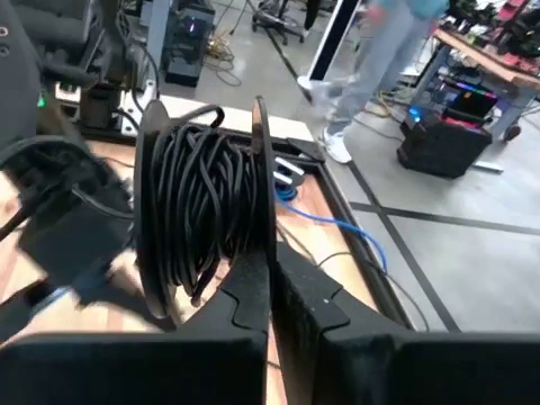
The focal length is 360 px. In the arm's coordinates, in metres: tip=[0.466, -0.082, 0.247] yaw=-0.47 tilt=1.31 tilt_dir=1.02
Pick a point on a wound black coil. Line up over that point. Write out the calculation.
Wound black coil: at (200, 214)
Where the gripper would land: (268, 260)
Gap right in the image: about -0.022 m
Gap up in the image: about 0.011 m
Image right, in the arm's axes = (cos(yaw), sin(yaw)) = (cos(-0.47), sin(-0.47)) = (0.892, -0.453)
Image up, in the arm's axes = (-sin(yaw), cos(yaw)) = (0.453, 0.892)
Move = gap right * image right + gap up * image up = -0.022 * (0.892, -0.453) + 0.011 * (0.453, 0.892) = (-0.015, 0.020) m
New position = tip + move = (0.466, -0.082) + (-0.015, 0.020) = (0.451, -0.062) m
Length of the move = sqrt((-0.015)^2 + 0.020^2) = 0.025 m
Lined up before moving (within 0.02 m)? 0.025 >= 0.02, so no
